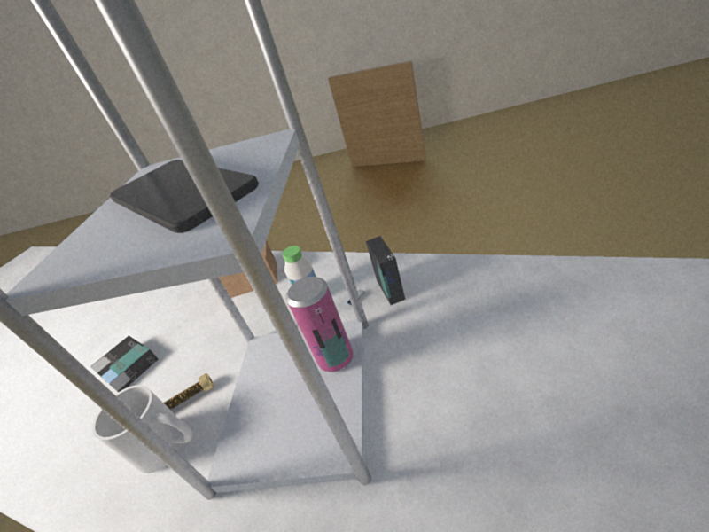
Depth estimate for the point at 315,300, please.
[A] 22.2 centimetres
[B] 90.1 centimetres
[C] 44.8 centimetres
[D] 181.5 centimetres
[C]

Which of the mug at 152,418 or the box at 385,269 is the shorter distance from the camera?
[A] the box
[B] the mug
[B]

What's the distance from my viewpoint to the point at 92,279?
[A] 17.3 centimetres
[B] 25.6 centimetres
[B]

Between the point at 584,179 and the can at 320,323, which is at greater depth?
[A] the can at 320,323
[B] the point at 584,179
[B]

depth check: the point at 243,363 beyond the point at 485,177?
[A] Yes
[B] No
[B]

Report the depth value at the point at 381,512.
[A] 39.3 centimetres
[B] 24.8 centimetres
[A]

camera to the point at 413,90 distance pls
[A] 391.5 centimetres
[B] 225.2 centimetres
[B]

